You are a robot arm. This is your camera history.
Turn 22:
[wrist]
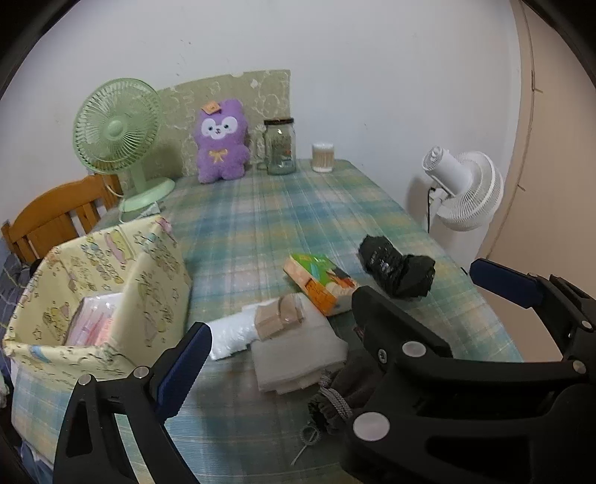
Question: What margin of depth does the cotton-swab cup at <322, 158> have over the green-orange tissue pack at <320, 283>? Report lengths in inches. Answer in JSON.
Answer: {"answer_in": 13}

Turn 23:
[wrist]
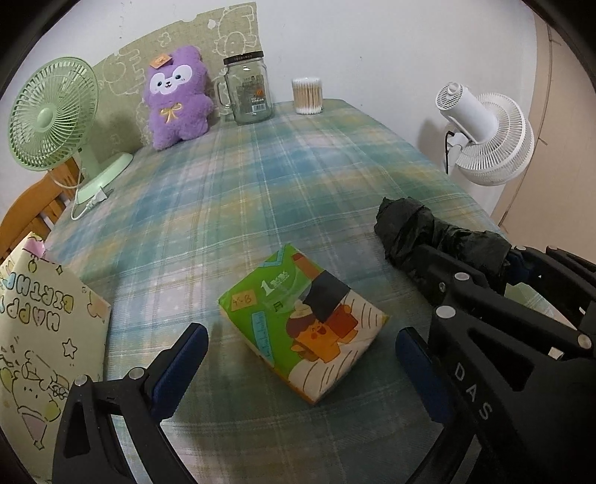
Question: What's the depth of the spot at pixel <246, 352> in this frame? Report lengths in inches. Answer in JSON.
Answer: {"answer_in": 5}

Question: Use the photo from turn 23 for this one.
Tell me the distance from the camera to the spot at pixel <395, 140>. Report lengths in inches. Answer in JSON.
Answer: {"answer_in": 11}

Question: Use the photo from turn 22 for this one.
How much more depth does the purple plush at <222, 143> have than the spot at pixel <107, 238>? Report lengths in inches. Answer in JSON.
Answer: {"answer_in": 11}

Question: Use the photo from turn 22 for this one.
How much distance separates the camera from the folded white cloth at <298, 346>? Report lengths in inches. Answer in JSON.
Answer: {"answer_in": 7}

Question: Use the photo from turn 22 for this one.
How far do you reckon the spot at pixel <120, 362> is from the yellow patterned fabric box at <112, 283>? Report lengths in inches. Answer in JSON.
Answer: {"answer_in": 7}

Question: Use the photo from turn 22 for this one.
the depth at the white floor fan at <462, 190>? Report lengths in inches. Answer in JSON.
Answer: {"answer_in": 22}

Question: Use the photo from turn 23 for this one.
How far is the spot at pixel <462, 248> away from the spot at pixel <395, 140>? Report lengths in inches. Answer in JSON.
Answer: {"answer_in": 10}

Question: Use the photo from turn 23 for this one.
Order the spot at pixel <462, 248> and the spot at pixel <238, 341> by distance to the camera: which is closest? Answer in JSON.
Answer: {"answer": "spot at pixel <462, 248>"}

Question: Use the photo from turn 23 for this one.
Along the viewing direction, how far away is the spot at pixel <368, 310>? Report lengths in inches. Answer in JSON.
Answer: {"answer_in": 4}

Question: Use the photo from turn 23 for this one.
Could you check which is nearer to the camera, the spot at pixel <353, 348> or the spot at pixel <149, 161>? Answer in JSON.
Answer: {"answer": "spot at pixel <353, 348>"}

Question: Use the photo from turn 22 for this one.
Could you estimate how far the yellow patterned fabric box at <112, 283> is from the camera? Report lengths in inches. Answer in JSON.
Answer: {"answer_in": 8}

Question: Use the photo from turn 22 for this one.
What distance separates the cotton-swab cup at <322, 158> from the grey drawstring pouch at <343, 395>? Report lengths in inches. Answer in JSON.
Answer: {"answer_in": 21}

